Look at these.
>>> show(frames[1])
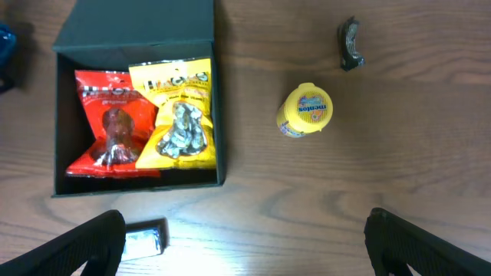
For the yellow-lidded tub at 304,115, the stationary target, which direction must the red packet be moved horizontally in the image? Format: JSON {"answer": "right"}
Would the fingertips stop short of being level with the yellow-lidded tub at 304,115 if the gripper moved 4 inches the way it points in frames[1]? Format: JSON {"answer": true}
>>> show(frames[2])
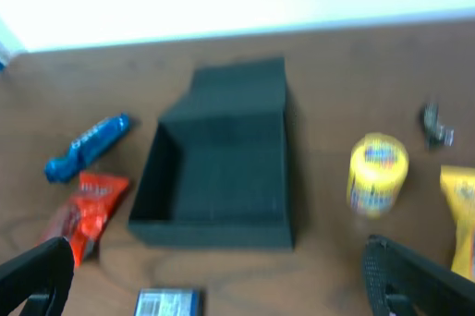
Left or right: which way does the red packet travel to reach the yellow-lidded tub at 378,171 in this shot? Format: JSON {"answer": "right"}
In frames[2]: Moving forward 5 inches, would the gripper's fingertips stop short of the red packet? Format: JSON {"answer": true}
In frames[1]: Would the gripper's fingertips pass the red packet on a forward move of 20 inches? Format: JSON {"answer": true}
